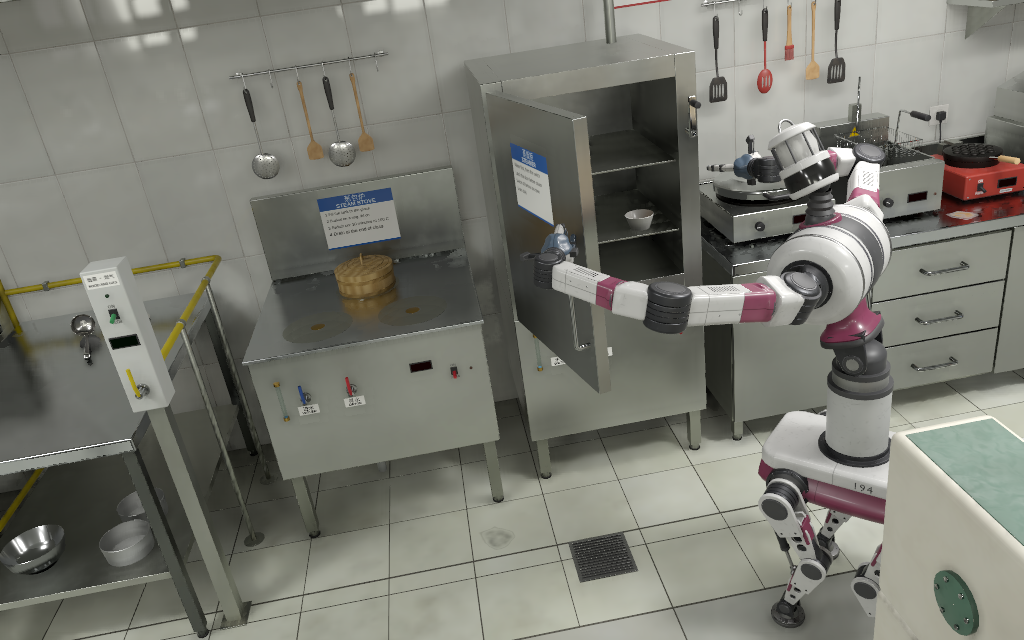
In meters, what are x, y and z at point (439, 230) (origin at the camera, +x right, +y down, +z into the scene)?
(-0.303, -0.374, 3.353)

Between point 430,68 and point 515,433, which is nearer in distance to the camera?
point 430,68

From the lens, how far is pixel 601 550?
2.785 m

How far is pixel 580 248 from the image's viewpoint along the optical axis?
2141mm

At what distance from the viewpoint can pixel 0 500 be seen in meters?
3.583

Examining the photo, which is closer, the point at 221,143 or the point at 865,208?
the point at 865,208

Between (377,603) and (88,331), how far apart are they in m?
1.535

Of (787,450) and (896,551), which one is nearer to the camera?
(896,551)

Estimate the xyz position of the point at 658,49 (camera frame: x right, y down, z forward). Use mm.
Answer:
(492, -908, 2693)

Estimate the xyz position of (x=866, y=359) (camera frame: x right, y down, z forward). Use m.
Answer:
(0.895, 0.100, 2.027)

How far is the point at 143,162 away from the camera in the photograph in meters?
3.133

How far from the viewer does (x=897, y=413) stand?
3286 mm

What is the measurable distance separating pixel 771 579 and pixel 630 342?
93.5 cm

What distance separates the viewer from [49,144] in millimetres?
3061

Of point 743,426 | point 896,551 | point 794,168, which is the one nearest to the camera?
point 896,551

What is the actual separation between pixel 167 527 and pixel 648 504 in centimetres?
165.0

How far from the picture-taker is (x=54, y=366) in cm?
284.8

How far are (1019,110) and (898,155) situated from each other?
547 millimetres

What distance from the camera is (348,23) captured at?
3.027 meters

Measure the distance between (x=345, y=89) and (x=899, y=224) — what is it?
2169 millimetres

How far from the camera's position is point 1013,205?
9.923 ft

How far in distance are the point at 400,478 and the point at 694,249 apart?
59.61 inches

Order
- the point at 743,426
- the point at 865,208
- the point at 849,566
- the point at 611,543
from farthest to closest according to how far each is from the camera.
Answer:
the point at 743,426, the point at 611,543, the point at 849,566, the point at 865,208
